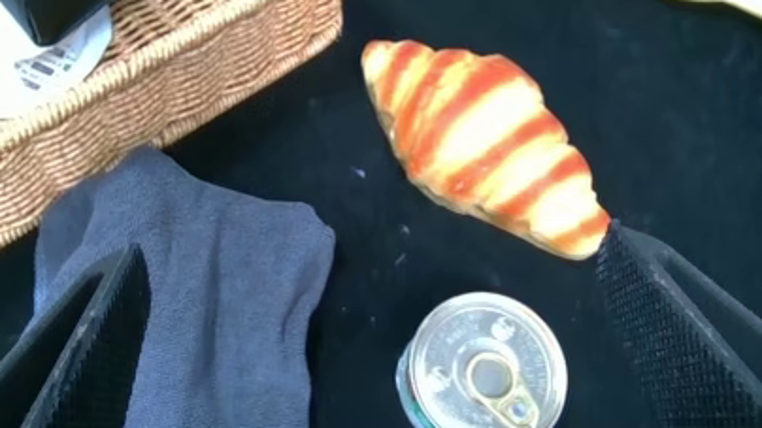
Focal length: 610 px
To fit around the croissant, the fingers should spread 3.1 in.
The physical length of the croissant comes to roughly 4.7 in.
